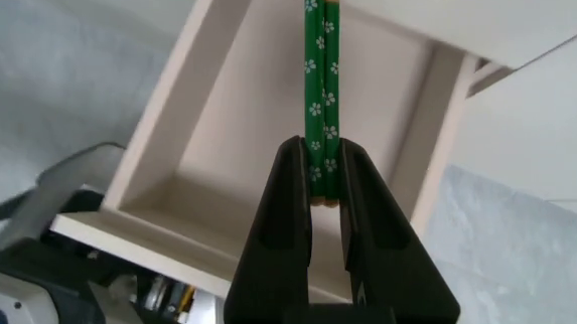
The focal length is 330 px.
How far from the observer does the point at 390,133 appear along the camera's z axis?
0.517 metres

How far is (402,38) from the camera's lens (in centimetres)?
52.3

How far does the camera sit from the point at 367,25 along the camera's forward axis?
0.526m

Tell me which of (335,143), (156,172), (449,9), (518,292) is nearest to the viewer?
(335,143)

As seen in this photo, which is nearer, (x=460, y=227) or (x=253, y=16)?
(x=253, y=16)

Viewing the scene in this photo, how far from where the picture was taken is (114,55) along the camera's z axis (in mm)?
905

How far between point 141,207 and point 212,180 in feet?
0.372

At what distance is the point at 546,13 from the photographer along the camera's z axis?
0.256 m

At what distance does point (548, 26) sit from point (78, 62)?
1038 millimetres

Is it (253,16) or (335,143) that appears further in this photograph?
(253,16)

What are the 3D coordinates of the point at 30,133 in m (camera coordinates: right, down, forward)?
(-0.706, -0.079, 0.912)

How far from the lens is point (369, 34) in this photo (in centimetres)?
52.8

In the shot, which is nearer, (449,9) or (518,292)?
(449,9)

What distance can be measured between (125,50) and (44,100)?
261 millimetres

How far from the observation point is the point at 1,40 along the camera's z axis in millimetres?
920

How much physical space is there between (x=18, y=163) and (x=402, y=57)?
101.8 cm

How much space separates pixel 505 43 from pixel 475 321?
82.1 cm

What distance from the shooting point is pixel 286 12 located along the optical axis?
20.73 inches

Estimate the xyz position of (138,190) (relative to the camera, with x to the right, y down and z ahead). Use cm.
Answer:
(-19.2, 3.7, 42.7)

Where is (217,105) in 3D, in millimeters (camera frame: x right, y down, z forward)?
(-114, -91, 529)

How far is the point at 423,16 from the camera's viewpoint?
31.6cm

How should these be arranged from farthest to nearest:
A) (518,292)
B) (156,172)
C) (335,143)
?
1. (518,292)
2. (156,172)
3. (335,143)

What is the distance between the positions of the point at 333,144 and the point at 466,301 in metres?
0.940
